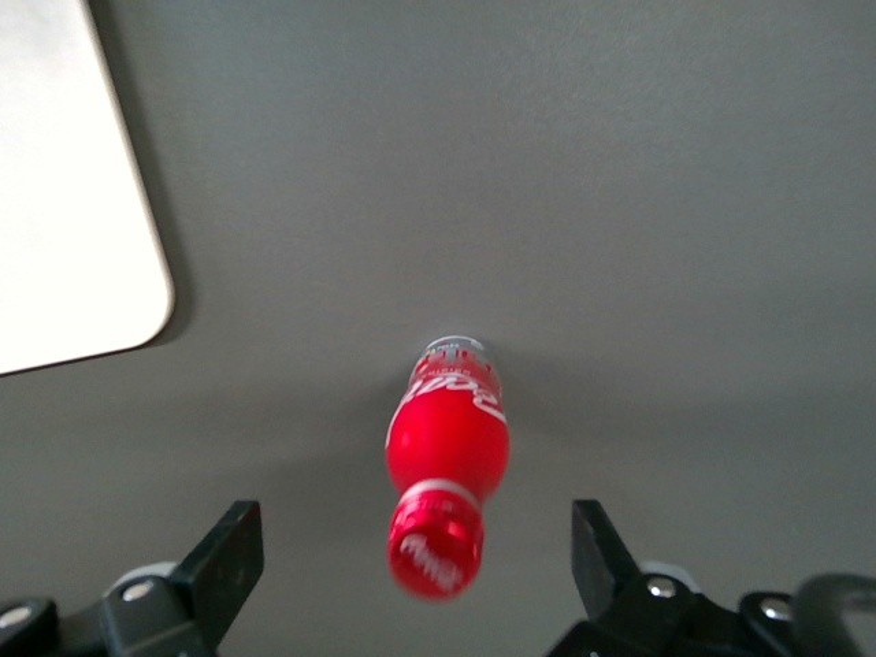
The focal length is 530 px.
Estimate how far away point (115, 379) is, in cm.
32.1
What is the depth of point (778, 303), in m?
0.305
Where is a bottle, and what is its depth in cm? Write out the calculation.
Pixel: (448, 445)
Opposite edges: (389, 468), (505, 468)
Apparent span = 505 - 389 = 116 px
True span ≈ 4.4 cm
Depth = focal length * true span / apparent span = 530 * 4.4 / 116 = 20.1 cm
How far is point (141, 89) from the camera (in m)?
0.289
